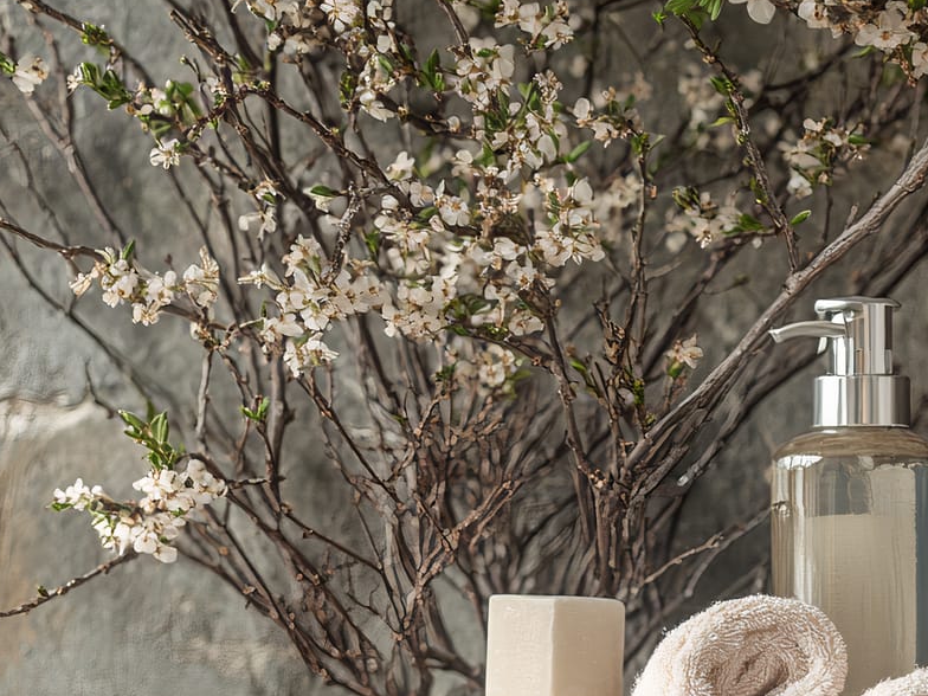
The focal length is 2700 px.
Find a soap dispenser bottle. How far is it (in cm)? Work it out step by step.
Pixel: (862, 501)
Endpoints: (841, 298), (876, 682)
Size in pixels = √((876 − 841)² + (682 − 298)²) = 386 px
Actual size ≈ 16.2 cm
Distance = focal length × actual size / size in pixels = 2700 × 16.2 / 386 = 113.3 cm
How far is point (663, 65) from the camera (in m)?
1.402
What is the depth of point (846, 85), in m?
1.393
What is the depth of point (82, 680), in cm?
142.5
